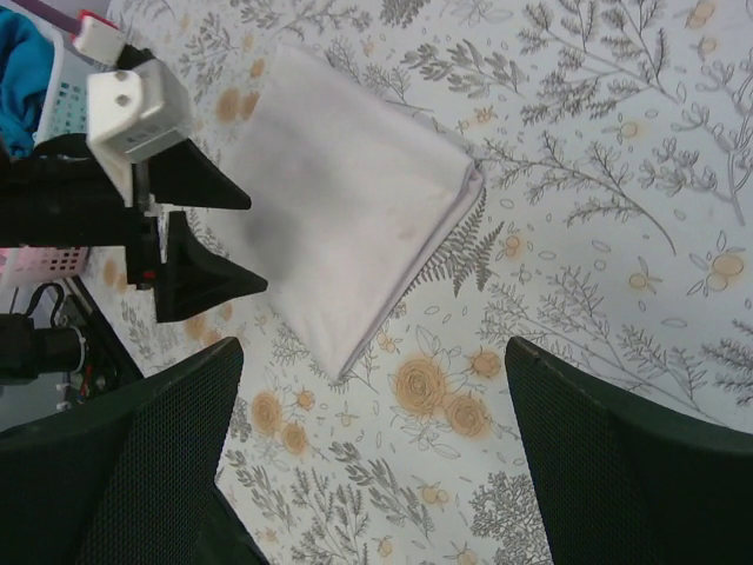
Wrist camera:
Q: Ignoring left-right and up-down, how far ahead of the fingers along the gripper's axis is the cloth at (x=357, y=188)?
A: Estimated 23.0cm.
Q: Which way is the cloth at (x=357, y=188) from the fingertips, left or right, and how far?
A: 1.6cm to the left, more or less.
